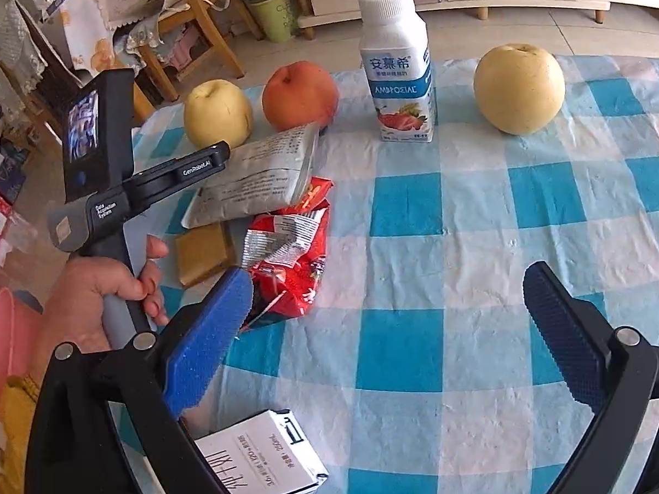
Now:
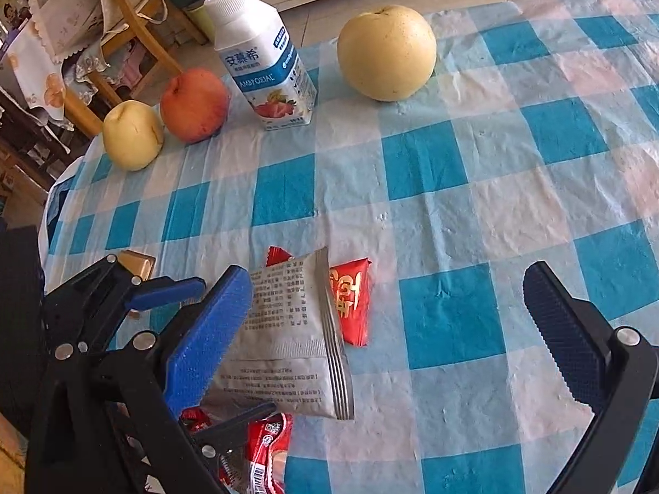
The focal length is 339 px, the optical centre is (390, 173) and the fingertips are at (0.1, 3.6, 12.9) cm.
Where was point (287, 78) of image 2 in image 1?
[426, 93]
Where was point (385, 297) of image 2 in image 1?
[515, 318]
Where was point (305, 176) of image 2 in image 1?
[432, 193]
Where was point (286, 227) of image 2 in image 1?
[411, 241]
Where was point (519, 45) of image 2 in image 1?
[620, 101]
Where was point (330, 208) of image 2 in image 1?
[461, 229]
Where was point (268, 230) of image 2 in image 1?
[390, 242]
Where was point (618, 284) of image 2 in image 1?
out of view
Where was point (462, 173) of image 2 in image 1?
[581, 212]
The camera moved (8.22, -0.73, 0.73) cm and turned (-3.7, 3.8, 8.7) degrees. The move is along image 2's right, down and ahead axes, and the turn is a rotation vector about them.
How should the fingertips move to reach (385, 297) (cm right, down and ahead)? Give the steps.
Same point in image 1: (515, 318)
Lens distortion: too large to triangulate
Depth by eye ≈ 19.6 cm
Right of the camera ≈ -0.3 cm
Down from the camera ≈ 7.5 cm
From the fingertips = (right, down, depth) - fingertips = (-0.3, 7.5, 19.6) - (0.1, 3.6, 12.9) = (-0.4, 3.9, 6.7) cm
If I closed now, would that point be between the fingertips? no
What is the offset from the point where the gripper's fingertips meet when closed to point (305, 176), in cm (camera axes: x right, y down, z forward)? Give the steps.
Same point in image 1: (432, 193)
Lens distortion: small
With the camera's turn undone = (432, 193) rotated by (3.7, -3.8, -8.7) degrees = (410, 166)
Parallax in x = 410 - 305 = 105 px
Pixels from centre = 410 - 390 = 20 px
Depth = (focal length · move right - pixels from centre · move ahead) / parallax = (339 · 8.22 - 20 · 0.73) / 105 = (2786.58 - 14.6) / 105 = 2771.98 / 105 = 26.4 cm
Right of the camera ≈ -6.8 cm
Down from the camera ≈ 0.2 cm
From the fingertips = (right, down, depth) - fingertips = (-6.8, 0.2, 26.4) - (0.1, 3.6, 12.9) = (-6.9, -3.4, 13.5) cm
If I closed now, would that point be between the fingertips? no
